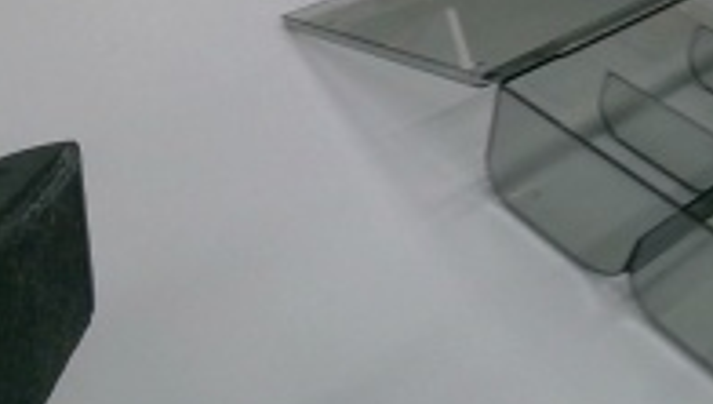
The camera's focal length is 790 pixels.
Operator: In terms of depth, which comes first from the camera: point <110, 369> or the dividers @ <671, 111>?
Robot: Point <110, 369>, it seems.
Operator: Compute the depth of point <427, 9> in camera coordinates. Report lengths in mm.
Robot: I'd estimate 352 millimetres.
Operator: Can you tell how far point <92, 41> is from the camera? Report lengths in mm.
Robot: Somewhere near 326 millimetres.
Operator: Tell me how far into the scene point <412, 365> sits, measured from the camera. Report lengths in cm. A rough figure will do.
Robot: 22 centimetres from the camera.
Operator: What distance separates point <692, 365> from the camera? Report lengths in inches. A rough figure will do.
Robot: Estimated at 9 inches.
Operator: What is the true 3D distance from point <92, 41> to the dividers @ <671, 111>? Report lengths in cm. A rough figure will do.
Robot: It comes to 23 centimetres.
